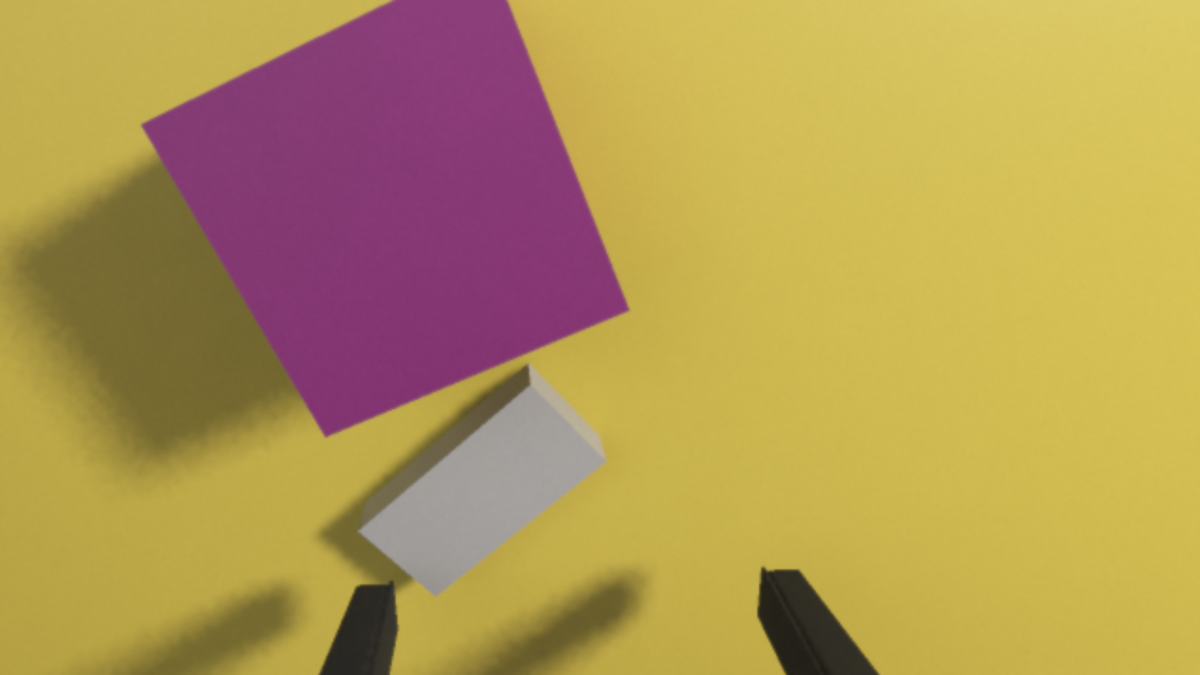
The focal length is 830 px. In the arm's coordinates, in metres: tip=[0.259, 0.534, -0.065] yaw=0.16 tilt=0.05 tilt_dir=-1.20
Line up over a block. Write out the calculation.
Block: pixel (483, 481)
Where the gripper would land: (566, 526)
Offset right in the picture ≈ -0.016 m
Offset up in the picture ≈ 0.018 m
Picture right, in the arm's axes = (cos(yaw), sin(yaw)) = (cos(0.16), sin(0.16)) = (0.987, 0.159)
Picture up, in the arm's axes = (-sin(yaw), cos(yaw)) = (-0.159, 0.987)
Move = offset right × picture right + offset up × picture up = -0.016 × (0.987, 0.159) + 0.018 × (-0.159, 0.987) = (-0.019, 0.015) m
New position = tip + move = (0.259, 0.534) + (-0.019, 0.015) = (0.240, 0.549) m
Distance to move = √((-0.019)² + 0.015²) = 0.024 m
Lined up already (within 0.02 m)? 0.024 ≥ 0.02, so no
